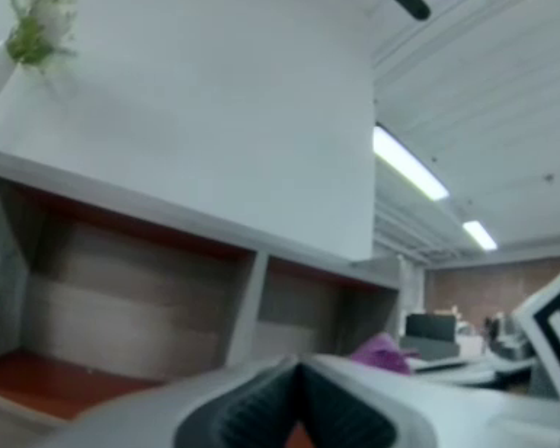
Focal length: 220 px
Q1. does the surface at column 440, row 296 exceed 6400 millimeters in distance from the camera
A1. no

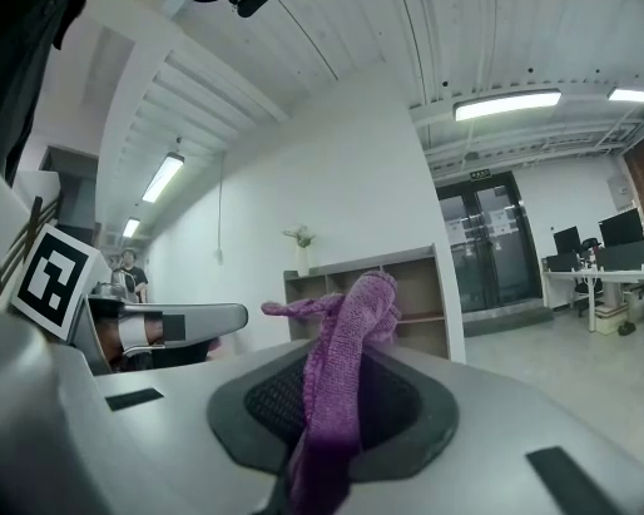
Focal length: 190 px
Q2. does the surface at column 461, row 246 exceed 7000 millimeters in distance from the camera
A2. no

